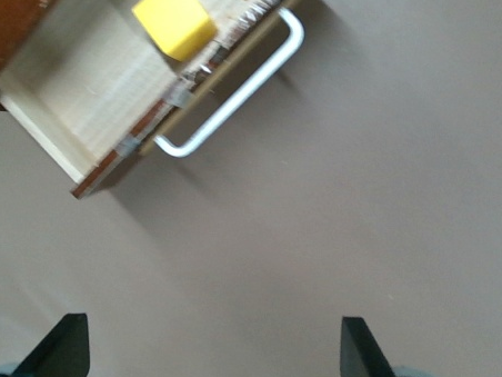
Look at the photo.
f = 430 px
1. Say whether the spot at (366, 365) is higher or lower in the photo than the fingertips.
lower
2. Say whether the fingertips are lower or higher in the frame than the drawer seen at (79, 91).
lower
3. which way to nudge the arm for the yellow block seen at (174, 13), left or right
left
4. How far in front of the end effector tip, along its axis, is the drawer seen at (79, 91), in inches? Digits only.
11.4
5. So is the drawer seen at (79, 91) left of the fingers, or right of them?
left
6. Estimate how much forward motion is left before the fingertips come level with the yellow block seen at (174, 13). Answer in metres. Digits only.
0.226
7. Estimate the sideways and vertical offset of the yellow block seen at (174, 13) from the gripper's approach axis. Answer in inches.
left by 1.9, up by 6.7
